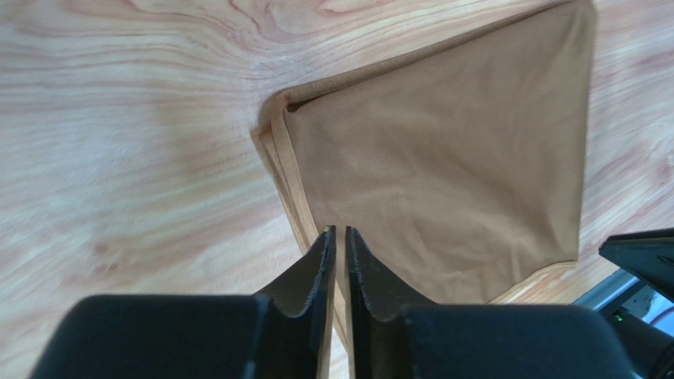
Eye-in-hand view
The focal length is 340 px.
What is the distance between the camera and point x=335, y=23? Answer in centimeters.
17.5 cm.
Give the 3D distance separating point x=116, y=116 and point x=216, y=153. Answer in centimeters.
4.4 cm.
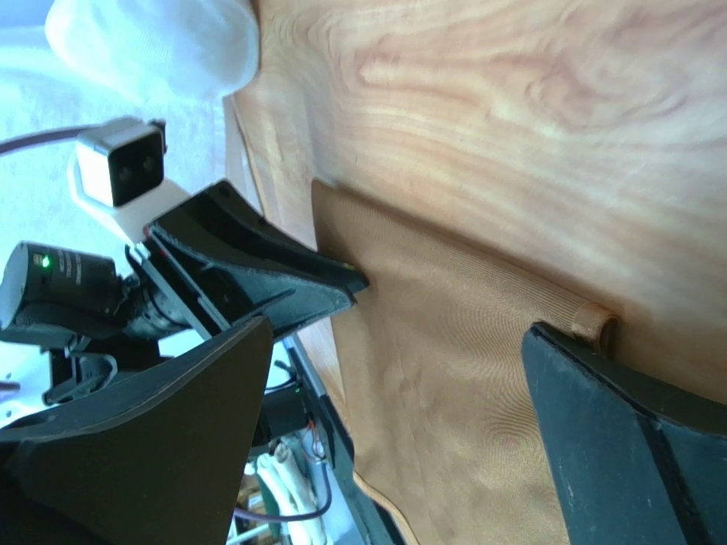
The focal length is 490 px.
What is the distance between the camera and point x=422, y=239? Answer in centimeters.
21.0 cm.
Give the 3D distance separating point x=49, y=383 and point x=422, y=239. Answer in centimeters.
34.7 cm.
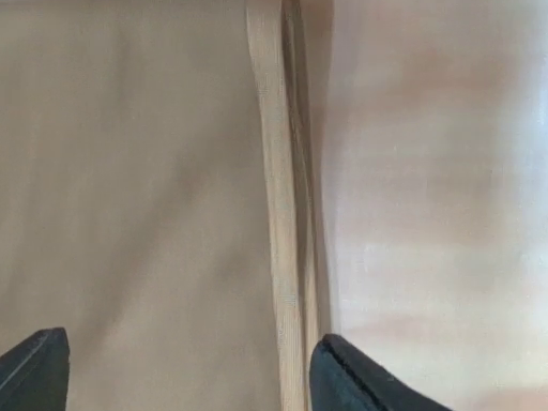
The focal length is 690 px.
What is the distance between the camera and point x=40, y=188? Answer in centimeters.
21.7 cm.
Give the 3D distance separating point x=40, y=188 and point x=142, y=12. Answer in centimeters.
6.8 cm.
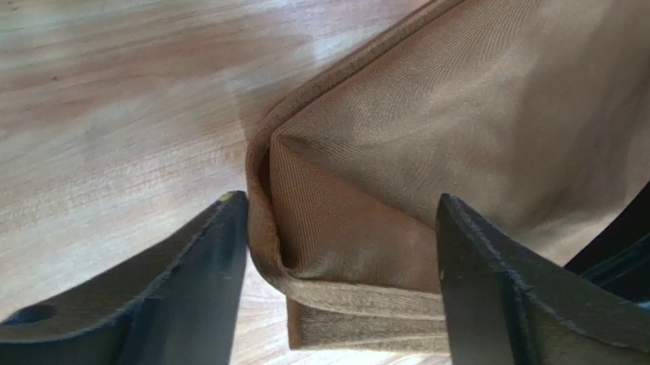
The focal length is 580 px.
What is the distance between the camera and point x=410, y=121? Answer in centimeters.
18.8 cm.
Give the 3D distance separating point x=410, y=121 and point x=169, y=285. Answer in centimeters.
11.7 cm.
